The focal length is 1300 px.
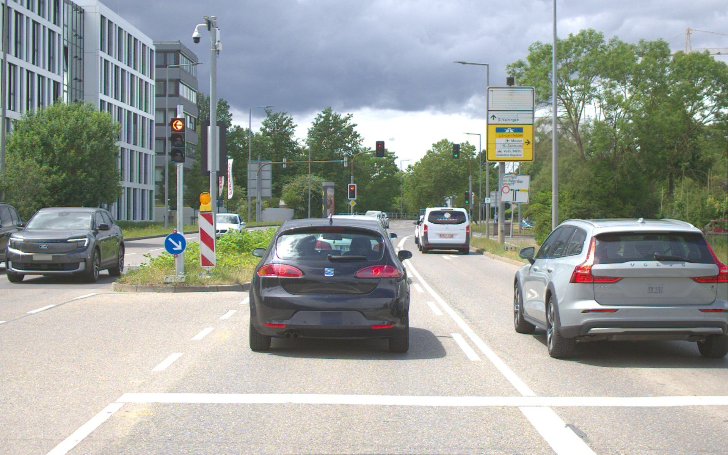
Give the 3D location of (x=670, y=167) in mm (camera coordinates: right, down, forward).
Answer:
(18585, -3340, 78141)

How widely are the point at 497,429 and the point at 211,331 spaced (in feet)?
24.7

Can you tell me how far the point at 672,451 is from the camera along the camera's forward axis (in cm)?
848

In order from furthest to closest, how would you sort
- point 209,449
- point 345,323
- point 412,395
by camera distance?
point 345,323, point 412,395, point 209,449

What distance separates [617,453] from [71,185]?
46731 millimetres

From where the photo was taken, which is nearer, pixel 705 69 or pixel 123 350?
pixel 123 350

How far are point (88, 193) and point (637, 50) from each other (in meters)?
36.4

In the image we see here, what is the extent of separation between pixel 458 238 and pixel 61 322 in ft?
112

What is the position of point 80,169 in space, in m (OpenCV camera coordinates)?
(-11.56, -2.18, 53.39)

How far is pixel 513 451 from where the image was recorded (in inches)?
334

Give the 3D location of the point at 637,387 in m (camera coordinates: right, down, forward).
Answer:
(2.49, 1.48, 11.71)

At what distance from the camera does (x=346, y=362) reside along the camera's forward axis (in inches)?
523

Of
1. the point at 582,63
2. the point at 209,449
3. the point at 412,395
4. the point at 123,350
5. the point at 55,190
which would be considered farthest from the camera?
the point at 582,63

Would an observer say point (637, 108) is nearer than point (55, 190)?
No

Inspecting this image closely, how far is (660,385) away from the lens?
38.8 feet

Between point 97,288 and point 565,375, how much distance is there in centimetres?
1467

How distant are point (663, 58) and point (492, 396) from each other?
71185 mm

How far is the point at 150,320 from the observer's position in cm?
1807

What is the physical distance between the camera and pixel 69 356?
1357 centimetres

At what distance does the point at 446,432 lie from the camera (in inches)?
362

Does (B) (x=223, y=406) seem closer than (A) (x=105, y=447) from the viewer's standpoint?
No

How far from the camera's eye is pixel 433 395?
11104 millimetres

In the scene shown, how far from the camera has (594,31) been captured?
79854 mm
